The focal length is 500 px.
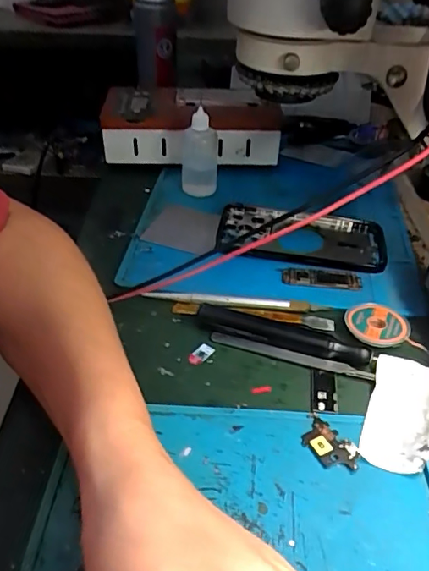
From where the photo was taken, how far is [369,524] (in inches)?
9.98

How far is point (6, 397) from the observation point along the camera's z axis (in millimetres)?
1287

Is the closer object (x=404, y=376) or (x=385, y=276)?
(x=404, y=376)

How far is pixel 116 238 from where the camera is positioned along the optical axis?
1.503 feet

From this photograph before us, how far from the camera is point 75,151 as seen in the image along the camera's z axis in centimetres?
104.1

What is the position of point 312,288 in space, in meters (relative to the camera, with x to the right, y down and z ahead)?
(0.080, 0.003, 0.406)

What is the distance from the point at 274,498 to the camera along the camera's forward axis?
26.4 centimetres

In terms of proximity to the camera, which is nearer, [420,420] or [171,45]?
[420,420]

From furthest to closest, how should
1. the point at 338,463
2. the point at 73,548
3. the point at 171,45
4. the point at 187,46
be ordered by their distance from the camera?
1. the point at 187,46
2. the point at 171,45
3. the point at 338,463
4. the point at 73,548

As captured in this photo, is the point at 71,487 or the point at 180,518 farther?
the point at 71,487

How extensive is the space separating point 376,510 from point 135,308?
0.714 ft

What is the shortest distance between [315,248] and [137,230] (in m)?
0.162

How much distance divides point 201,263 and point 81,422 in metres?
0.168

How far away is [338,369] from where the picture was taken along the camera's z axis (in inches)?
13.31

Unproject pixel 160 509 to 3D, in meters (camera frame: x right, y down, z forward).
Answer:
(-0.020, 0.083, 0.182)

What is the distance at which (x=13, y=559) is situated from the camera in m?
0.236

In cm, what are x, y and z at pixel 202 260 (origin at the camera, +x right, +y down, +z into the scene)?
(-0.8, -1.7, 35.9)

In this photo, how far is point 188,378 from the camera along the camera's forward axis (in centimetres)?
33.3

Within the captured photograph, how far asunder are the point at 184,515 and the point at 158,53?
62.3 cm

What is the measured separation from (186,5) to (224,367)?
2.326 feet

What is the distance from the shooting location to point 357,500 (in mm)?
263

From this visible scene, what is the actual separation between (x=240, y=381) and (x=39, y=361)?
0.419 ft

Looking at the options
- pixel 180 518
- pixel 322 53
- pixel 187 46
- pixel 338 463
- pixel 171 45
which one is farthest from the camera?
pixel 187 46
